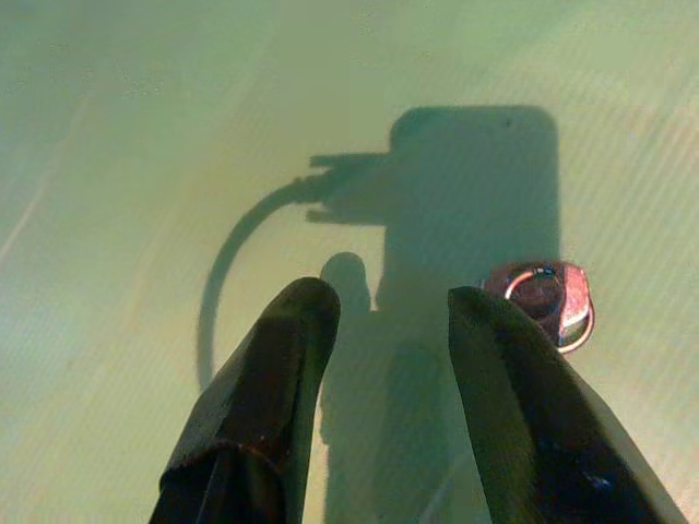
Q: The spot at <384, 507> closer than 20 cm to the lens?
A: Yep.
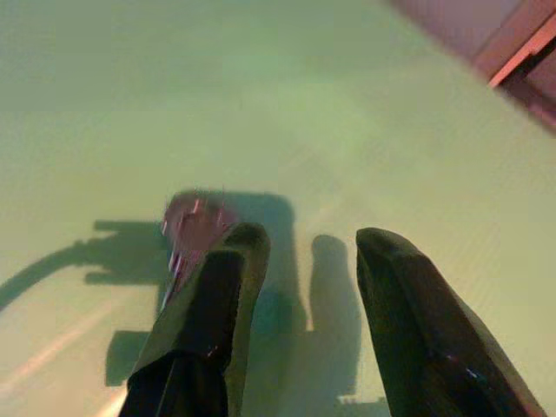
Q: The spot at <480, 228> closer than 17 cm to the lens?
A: Yep.
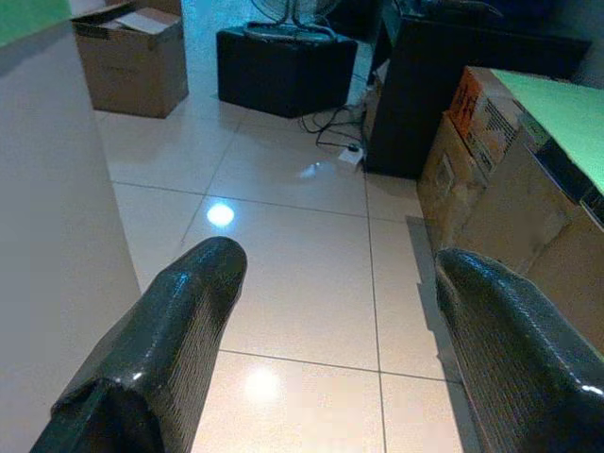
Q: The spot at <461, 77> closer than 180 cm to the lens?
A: Yep.
